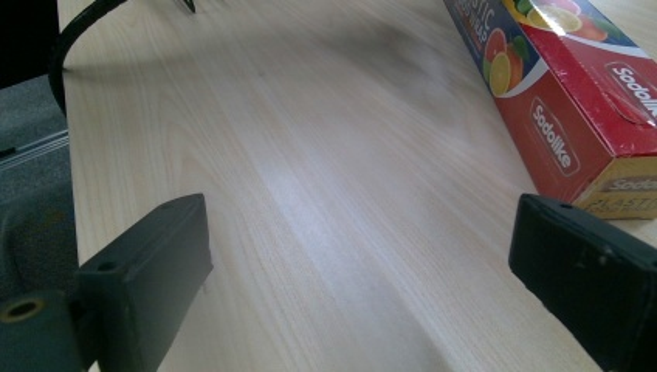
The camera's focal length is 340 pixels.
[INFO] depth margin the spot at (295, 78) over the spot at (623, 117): 123 mm
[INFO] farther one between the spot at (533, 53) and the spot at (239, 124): the spot at (239, 124)
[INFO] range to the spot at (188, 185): 206 mm
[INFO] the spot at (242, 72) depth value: 279 mm
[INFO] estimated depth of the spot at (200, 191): 202 mm
